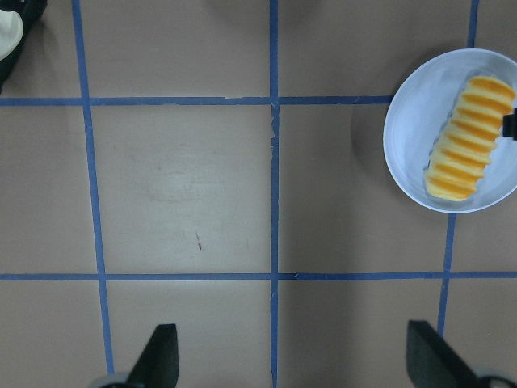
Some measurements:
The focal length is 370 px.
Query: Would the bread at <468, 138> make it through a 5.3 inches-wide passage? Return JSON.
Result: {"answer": true}
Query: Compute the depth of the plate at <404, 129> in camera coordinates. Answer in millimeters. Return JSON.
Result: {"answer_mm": 478}
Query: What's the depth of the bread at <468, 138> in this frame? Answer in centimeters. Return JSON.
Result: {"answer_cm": 44.2}
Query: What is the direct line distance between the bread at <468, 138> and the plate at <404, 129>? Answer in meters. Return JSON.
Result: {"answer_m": 0.074}
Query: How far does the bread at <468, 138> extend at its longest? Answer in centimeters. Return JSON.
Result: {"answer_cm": 15.1}
